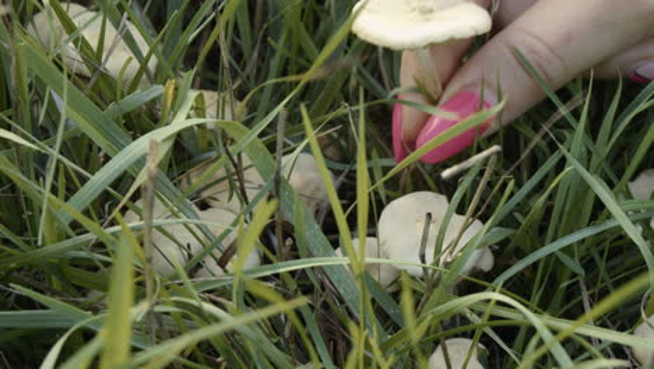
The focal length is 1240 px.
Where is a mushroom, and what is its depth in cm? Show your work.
Position in the image: (412, 227)
Opposite edges: (380, 217), (492, 256)
Span in pixels = sqrt((492 - 380)**2 + (256 - 217)**2) = 119 px
Real span ~ 3.2 cm
Distance from the camera = focal length * real span / span in pixels = 1240 * 3.2 / 119 = 33.3 cm
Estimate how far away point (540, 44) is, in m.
0.343
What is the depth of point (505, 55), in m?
0.345
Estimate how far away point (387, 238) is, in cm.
33.3
